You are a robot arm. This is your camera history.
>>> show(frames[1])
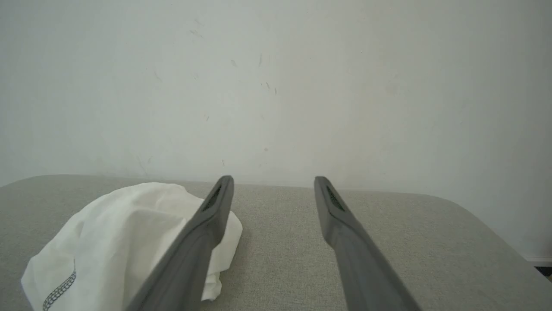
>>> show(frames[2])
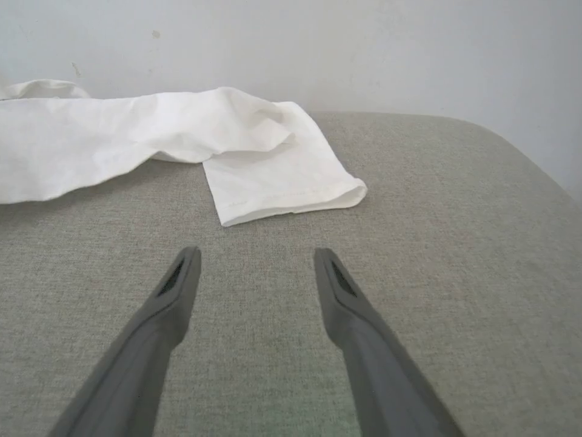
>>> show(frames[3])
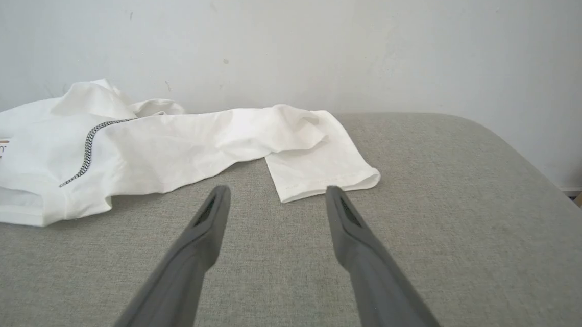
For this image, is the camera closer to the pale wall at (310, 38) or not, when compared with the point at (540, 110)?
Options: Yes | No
Yes

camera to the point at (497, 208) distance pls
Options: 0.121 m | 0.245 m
0.245 m

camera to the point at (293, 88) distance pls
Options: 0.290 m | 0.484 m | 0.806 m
0.484 m

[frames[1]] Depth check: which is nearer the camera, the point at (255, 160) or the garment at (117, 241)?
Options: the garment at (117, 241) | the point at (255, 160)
the garment at (117, 241)

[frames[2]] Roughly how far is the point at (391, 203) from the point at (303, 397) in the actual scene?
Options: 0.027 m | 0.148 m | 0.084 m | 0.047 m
0.148 m

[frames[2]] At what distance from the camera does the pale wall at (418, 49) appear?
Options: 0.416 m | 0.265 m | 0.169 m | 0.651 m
0.416 m

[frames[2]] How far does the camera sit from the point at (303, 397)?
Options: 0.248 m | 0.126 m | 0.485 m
0.126 m

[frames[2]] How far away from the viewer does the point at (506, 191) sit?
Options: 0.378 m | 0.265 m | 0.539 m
0.265 m

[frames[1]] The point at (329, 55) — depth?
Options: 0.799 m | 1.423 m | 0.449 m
0.449 m

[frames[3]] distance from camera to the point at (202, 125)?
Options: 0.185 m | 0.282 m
0.282 m

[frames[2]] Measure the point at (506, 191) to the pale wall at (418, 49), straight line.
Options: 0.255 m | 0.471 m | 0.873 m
0.255 m

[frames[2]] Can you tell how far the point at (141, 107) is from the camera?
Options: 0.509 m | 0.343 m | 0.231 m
0.231 m

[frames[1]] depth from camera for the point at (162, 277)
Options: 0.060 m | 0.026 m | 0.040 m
0.060 m

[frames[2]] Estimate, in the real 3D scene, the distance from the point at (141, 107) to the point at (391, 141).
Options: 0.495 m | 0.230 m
0.230 m

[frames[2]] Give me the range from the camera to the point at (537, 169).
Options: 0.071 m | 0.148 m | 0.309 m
0.309 m

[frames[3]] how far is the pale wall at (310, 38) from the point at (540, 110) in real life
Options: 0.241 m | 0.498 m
0.498 m

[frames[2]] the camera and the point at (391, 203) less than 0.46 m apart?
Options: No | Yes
Yes

